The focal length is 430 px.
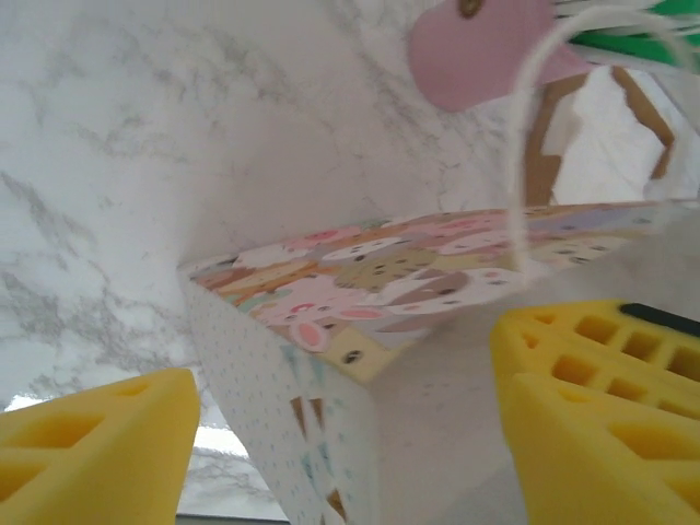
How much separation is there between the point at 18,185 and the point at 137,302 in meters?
0.109

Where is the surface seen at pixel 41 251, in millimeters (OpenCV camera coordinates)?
(-210, -7, 288)

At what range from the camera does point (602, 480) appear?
0.197 ft

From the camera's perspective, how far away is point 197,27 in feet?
1.070

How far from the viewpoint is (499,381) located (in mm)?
131

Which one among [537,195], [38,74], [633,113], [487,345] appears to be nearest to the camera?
[487,345]

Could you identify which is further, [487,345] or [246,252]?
[246,252]

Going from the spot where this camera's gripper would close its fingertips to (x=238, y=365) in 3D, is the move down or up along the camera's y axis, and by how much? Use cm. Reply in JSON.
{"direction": "down", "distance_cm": 2.4}

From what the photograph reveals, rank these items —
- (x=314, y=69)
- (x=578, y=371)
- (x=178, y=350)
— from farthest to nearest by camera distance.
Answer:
1. (x=314, y=69)
2. (x=178, y=350)
3. (x=578, y=371)

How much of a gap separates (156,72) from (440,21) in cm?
25.0

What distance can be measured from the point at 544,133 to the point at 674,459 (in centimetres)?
51.2

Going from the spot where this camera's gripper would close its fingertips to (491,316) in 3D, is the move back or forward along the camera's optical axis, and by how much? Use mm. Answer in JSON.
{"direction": "forward", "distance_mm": 45}

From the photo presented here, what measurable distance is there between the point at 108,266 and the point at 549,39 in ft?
1.193

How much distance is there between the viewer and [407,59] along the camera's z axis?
1.394 feet

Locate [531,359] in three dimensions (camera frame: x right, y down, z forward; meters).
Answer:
(0.051, 0.027, 0.118)

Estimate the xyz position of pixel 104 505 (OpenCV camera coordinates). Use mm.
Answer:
(-36, 36, 62)

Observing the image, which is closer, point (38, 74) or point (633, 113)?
point (38, 74)

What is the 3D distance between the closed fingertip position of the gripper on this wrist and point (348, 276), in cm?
10.9

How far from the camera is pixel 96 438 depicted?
0.210 feet

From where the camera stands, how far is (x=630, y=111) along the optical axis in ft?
1.829

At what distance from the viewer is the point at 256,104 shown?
354mm

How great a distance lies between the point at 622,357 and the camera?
11.4cm

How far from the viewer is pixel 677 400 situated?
98mm

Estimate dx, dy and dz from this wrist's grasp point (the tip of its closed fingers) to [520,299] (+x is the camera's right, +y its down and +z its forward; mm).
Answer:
(56, -17, 46)

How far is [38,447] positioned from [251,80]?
0.336 meters

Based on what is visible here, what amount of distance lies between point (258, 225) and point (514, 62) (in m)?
0.250

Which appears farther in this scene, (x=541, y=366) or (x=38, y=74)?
(x=38, y=74)
